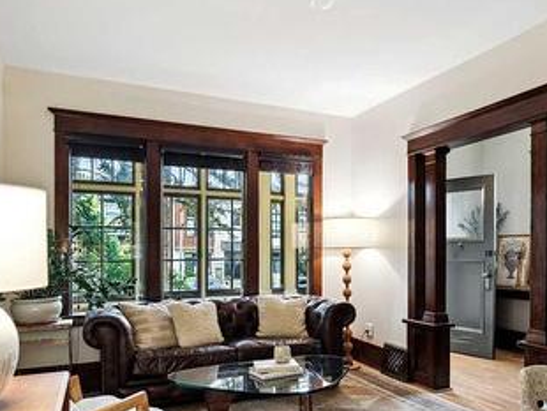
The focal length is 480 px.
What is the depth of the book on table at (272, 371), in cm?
303.1
